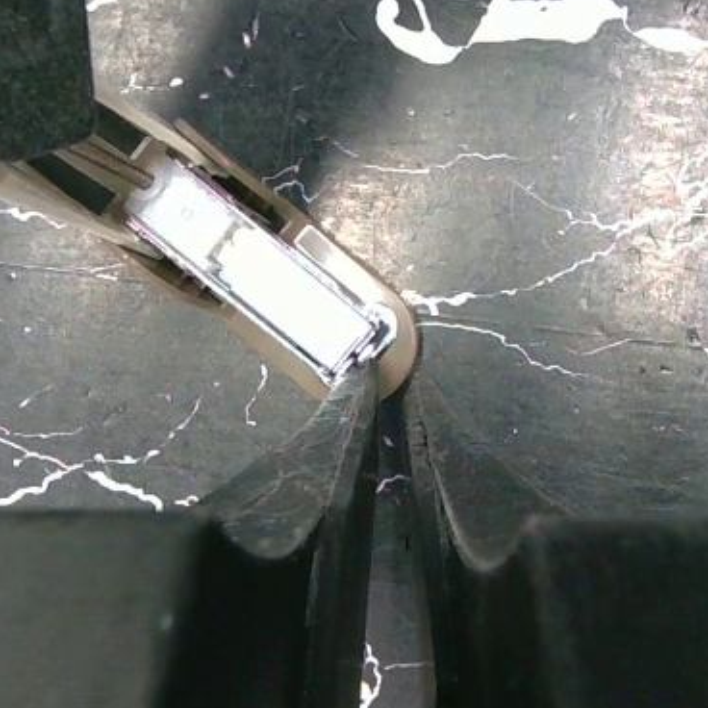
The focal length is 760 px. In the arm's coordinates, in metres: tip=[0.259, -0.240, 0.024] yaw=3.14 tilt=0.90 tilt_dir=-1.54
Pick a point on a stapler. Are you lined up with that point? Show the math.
Stapler: pixel (258, 281)
Where the gripper would land if it went straight down: (390, 388)
Offset right in the image ≈ -0.023 m
Offset up in the image ≈ 0.021 m
Image right, in the arm's axes = (cos(yaw), sin(yaw)) = (cos(3.14), sin(3.14)) = (-1.000, 0.002)
Image up, in the arm's axes = (-sin(yaw), cos(yaw)) = (-0.002, -1.000)
Move = offset right · image right + offset up · image up = -0.023 · (-1.000, 0.002) + 0.021 · (-0.002, -1.000) = (0.023, -0.021) m
New position = tip + move = (0.259, -0.240) + (0.023, -0.021) = (0.282, -0.261) m
Length of the move = √(0.023² + (-0.021)²) = 0.031 m
Lined up (within 0.02 m)? 0.031 ≥ 0.02, so no
